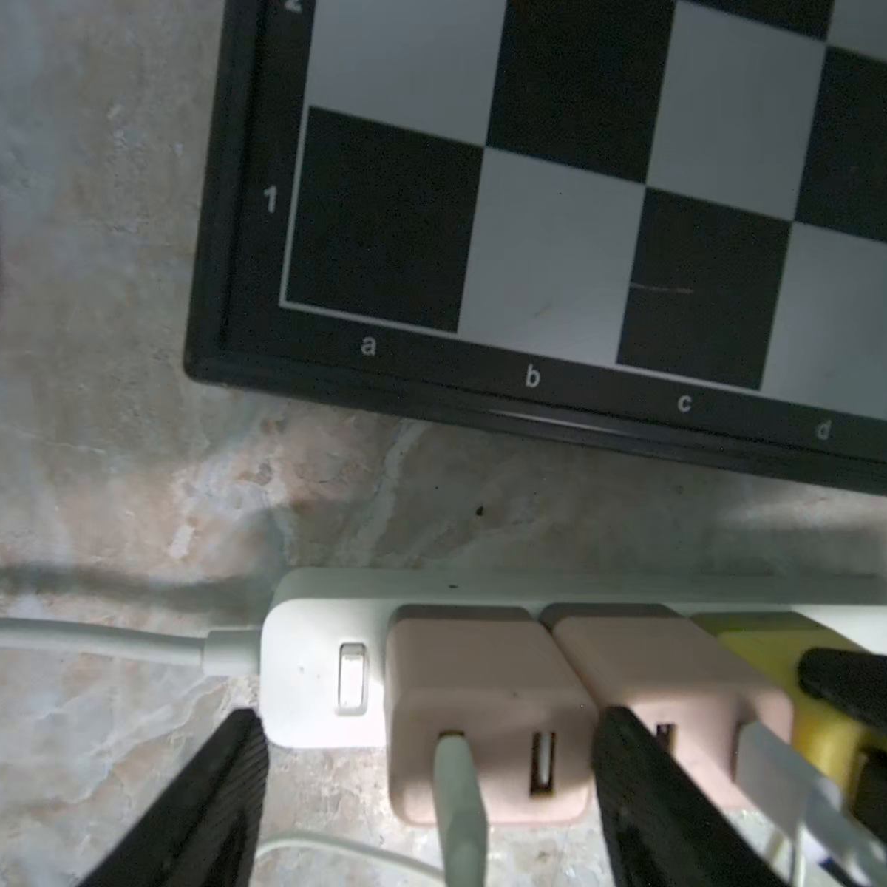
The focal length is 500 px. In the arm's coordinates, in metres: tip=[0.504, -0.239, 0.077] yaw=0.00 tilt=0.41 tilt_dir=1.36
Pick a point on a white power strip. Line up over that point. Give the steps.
White power strip: pixel (307, 676)
Where the gripper would land: (424, 733)
Error right in the picture ≈ -0.027 m
Error up in the picture ≈ -0.006 m, ignoring height (the point only appears above the landing spot because of the viewpoint)
Picture right, in the arm's axes = (cos(yaw), sin(yaw)) = (cos(0.00), sin(0.00)) = (1.000, 0.000)
Picture up, in the arm's axes = (-sin(yaw), cos(yaw)) = (0.000, 1.000)
Move = error right * picture right + error up * picture up = -0.027 * (1.000, 0.000) + (-0.006) * (0.000, 1.000) = (-0.027, -0.006) m
Goal = tip + move = (0.504, -0.239) + (-0.027, -0.006) = (0.477, -0.245) m
Distance to move = sqrt((-0.027)^2 + (-0.006)^2) = 0.028 m
Lined up before moving (within 0.02 m)? 0.028 >= 0.02, so no
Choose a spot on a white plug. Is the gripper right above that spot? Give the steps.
White plug: pixel (457, 791)
Where the gripper would land: (424, 733)
Error right in the picture ≈ 0.004 m
Error up in the picture ≈ -0.001 m
Picture right, in the arm's axes = (cos(yaw), sin(yaw)) = (cos(0.00), sin(0.00)) = (1.000, 0.000)
Picture up, in the arm's axes = (-sin(yaw), cos(yaw)) = (0.000, 1.000)
Move = error right * picture right + error up * picture up = 0.004 * (1.000, 0.000) + (-0.001) * (0.000, 1.000) = (0.004, -0.001) m
Goal = tip + move = (0.504, -0.239) + (0.004, -0.001) = (0.508, -0.240) m
Distance to move = sqrt(0.004^2 + (-0.001)^2) = 0.004 m
Lined up (within 0.02 m)? 0.004 < 0.02, so yes
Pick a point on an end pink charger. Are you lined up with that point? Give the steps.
End pink charger: pixel (485, 691)
Where the gripper would land: (424, 733)
Error right in the picture ≈ 0.011 m
Error up in the picture ≈ 0.009 m
Picture right, in the arm's axes = (cos(yaw), sin(yaw)) = (cos(0.00), sin(0.00)) = (1.000, 0.000)
Picture up, in the arm's axes = (-sin(yaw), cos(yaw)) = (0.000, 1.000)
Move = error right * picture right + error up * picture up = 0.011 * (1.000, 0.000) + 0.009 * (0.000, 1.000) = (0.011, 0.009) m
Goal = tip + move = (0.504, -0.239) + (0.011, 0.009) = (0.515, -0.230) m
Distance to move = sqrt(0.011^2 + 0.009^2) = 0.014 m
Lined up (within 0.02 m)? 0.014 < 0.02, so yes
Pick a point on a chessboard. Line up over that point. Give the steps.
Chessboard: pixel (722, 191)
Where the gripper would land: (424, 733)
Error right in the picture ≈ 0.076 m
Error up in the picture ≈ 0.108 m
Picture right, in the arm's axes = (cos(yaw), sin(yaw)) = (cos(0.00), sin(0.00)) = (1.000, 0.000)
Picture up, in the arm's axes = (-sin(yaw), cos(yaw)) = (0.000, 1.000)
Move = error right * picture right + error up * picture up = 0.076 * (1.000, 0.000) + 0.108 * (0.000, 1.000) = (0.076, 0.108) m
Goal = tip + move = (0.504, -0.239) + (0.076, 0.108) = (0.580, -0.131) m
Distance to move = sqrt(0.076^2 + 0.108^2) = 0.132 m
Lined up before moving (within 0.02 m)? 0.132 >= 0.02, so no
